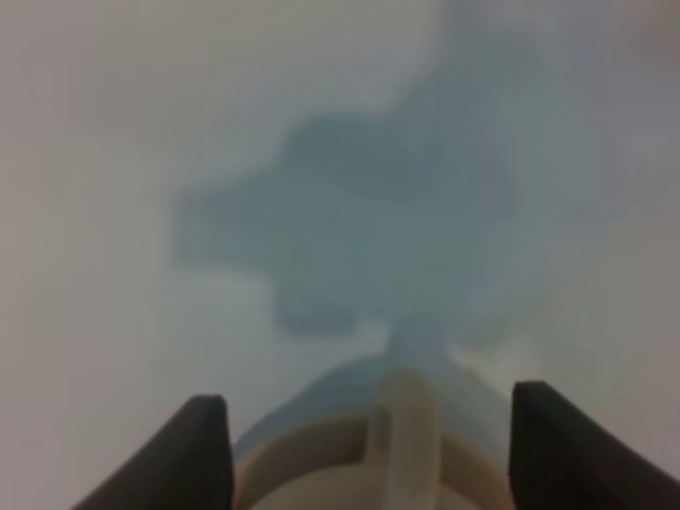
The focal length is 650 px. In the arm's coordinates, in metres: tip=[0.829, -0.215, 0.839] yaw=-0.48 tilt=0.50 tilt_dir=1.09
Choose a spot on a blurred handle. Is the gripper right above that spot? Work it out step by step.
Blurred handle: pixel (409, 420)
Spot straight below the gripper: (341, 377)
Error right in the picture ≈ 0.020 m
Error up in the picture ≈ -0.013 m
Picture right, in the arm's axes = (cos(yaw), sin(yaw)) = (cos(-0.48), sin(-0.48)) = (0.887, -0.462)
Picture up, in the arm's axes = (-sin(yaw), cos(yaw)) = (0.462, 0.887)
Move = error right * picture right + error up * picture up = 0.020 * (0.887, -0.462) + (-0.013) * (0.462, 0.887) = (0.012, -0.021) m
Goal = tip + move = (0.829, -0.215) + (0.012, -0.021) = (0.841, -0.236) m
Length of the move = sqrt(0.012^2 + (-0.021)^2) = 0.024 m
Lined up (within 0.02 m)? 0.024 >= 0.02, so no
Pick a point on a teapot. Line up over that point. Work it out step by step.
Teapot: pixel (308, 468)
Spot straight below the gripper: (341, 377)
Error right in the picture ≈ -0.011 m
Error up in the picture ≈ -0.027 m
Picture right, in the arm's axes = (cos(yaw), sin(yaw)) = (cos(-0.48), sin(-0.48)) = (0.887, -0.462)
Picture up, in the arm's axes = (-sin(yaw), cos(yaw)) = (0.462, 0.887)
Move = error right * picture right + error up * picture up = -0.011 * (0.887, -0.462) + (-0.027) * (0.462, 0.887) = (-0.022, -0.019) m
Goal = tip + move = (0.829, -0.215) + (-0.022, -0.019) = (0.807, -0.234) m
Length of the move = sqrt((-0.022)^2 + (-0.019)^2) = 0.029 m
Lined up already (within 0.02 m)? 0.029 >= 0.02, so no
